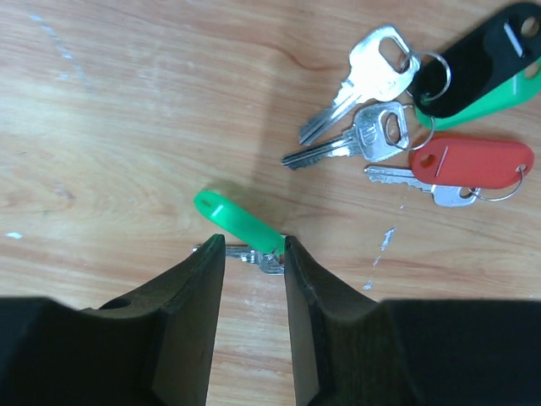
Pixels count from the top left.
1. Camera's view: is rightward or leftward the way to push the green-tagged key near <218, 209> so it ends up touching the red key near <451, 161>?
Rightward
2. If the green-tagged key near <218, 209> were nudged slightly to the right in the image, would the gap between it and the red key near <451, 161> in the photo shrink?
Yes
